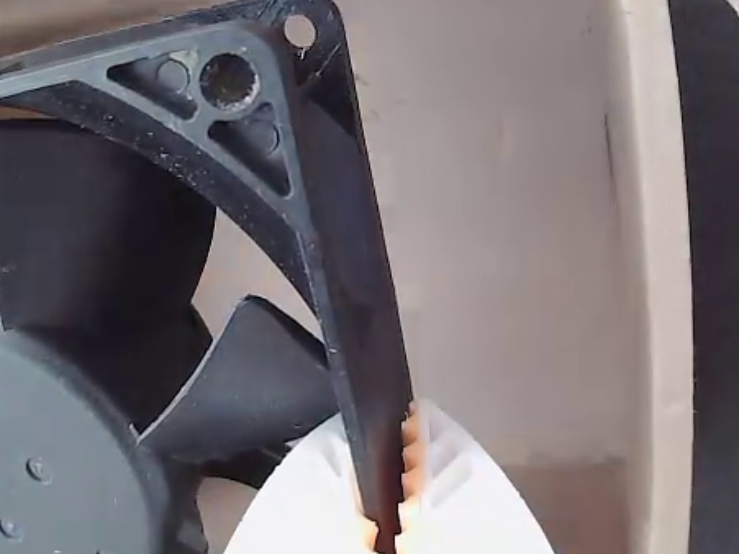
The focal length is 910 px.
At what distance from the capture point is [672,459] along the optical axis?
119mm

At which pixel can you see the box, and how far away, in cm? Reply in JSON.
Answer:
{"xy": [500, 240], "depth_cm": 20.2}

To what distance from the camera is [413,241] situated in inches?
8.18

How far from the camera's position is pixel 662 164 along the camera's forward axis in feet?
0.361

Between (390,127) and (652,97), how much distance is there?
10.0 centimetres

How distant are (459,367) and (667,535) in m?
0.095

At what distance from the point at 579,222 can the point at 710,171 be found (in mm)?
33

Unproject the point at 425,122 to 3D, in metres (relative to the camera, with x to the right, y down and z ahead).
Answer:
(0.012, -0.035, 0.200)

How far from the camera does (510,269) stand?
0.203m

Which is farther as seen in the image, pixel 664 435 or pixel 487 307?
pixel 487 307

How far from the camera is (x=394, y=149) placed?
0.204 metres

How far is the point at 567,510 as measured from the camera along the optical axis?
216 millimetres

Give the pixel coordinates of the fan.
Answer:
[41, 405]

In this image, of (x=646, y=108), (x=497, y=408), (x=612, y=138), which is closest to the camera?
(x=646, y=108)

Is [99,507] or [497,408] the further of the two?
[497,408]

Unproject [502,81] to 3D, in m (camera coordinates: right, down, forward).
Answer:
(0.029, -0.043, 0.193)

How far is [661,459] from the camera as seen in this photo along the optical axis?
11.9 cm

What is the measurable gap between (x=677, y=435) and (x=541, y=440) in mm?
95

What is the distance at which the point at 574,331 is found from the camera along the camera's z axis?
20.3cm
